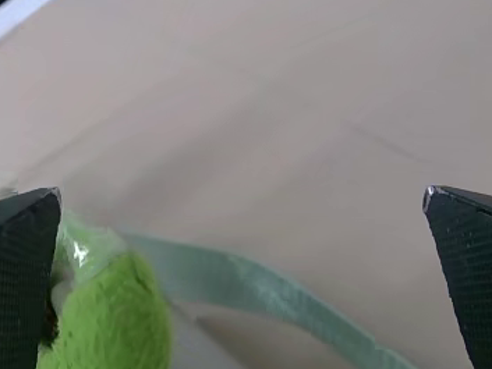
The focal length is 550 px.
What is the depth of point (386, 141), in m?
0.34
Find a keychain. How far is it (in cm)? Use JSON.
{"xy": [94, 351], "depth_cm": 10.4}
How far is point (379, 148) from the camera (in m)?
0.33
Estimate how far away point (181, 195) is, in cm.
37.9
